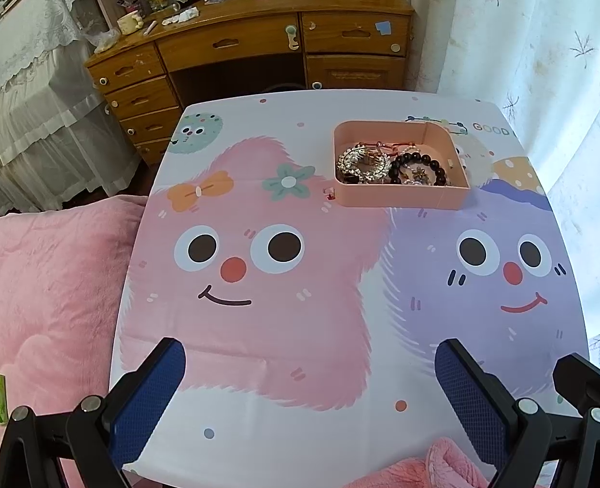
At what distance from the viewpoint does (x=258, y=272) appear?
1.174 feet

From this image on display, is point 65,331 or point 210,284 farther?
point 65,331

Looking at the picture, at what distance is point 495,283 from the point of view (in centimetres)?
31.5

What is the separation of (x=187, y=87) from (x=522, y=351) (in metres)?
1.270

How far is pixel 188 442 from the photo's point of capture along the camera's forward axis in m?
0.266

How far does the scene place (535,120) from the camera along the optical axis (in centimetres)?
36.2

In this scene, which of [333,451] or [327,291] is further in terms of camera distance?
[327,291]

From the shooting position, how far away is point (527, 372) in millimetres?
256

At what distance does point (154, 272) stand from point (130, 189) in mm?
1192

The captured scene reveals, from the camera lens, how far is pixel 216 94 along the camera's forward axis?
48.66 inches

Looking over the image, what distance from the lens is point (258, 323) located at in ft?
1.073

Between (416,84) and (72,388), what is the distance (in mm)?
1208

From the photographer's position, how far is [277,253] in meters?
0.367

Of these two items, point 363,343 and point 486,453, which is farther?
point 363,343

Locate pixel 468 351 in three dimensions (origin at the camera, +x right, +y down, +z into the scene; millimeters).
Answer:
(193, 120, 283)

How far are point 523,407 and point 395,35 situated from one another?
99.1 cm

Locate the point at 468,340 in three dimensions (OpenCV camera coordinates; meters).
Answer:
(0.194, 0.110, 0.289)

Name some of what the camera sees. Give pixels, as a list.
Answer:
- red cord (393, 146)
